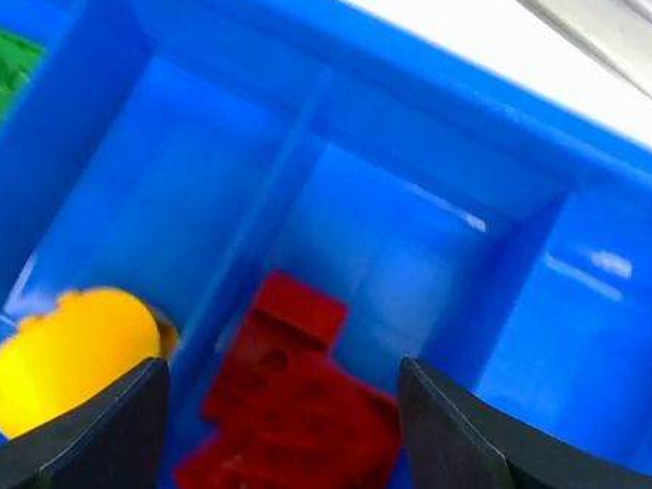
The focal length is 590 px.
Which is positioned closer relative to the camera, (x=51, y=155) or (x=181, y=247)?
(x=51, y=155)

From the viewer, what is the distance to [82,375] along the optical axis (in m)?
0.185

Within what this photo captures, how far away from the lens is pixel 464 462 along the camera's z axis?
9.4cm

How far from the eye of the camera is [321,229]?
0.759 ft

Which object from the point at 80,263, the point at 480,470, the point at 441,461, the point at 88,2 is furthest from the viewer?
the point at 80,263

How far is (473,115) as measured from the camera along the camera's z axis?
165mm

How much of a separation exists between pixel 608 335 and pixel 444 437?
149mm

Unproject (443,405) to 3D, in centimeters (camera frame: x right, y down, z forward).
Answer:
(2.2, 3.0, 10.8)

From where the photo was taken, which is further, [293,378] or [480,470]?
[293,378]

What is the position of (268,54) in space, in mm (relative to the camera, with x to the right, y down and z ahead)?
(-19, -61, 192)

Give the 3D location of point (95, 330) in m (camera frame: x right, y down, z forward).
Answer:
(-0.077, 0.029, 0.189)

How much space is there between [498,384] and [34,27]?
9.30 inches

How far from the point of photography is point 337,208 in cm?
23.3

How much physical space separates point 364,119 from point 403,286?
6.6cm

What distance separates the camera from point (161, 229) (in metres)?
0.230

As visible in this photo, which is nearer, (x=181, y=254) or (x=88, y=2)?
(x=88, y=2)

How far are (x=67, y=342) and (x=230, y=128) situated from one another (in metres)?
0.106

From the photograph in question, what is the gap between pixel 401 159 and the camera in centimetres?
21.7

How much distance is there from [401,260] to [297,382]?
65mm

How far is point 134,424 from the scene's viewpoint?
111 mm

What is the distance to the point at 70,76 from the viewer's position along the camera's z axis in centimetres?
19.8

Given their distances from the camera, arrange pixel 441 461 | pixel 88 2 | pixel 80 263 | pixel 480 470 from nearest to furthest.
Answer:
pixel 480 470
pixel 441 461
pixel 88 2
pixel 80 263

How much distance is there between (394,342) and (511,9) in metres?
0.151
